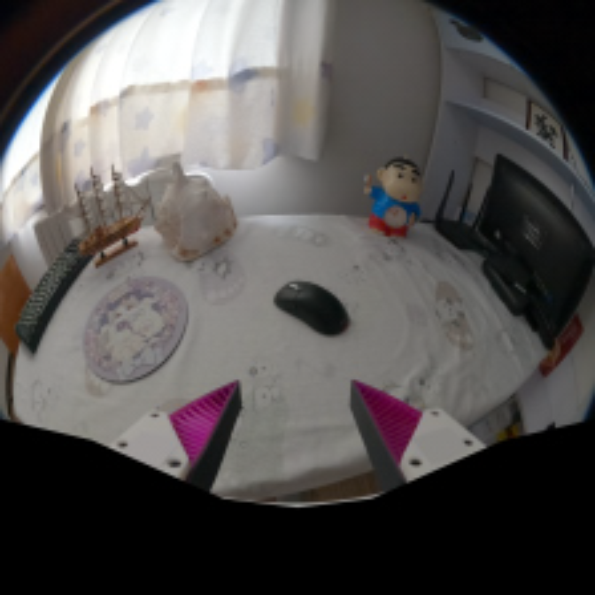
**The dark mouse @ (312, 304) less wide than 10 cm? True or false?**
true

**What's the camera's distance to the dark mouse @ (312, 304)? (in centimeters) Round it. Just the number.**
36

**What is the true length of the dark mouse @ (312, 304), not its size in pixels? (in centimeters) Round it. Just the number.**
11

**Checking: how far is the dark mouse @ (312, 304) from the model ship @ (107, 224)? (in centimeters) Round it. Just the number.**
50

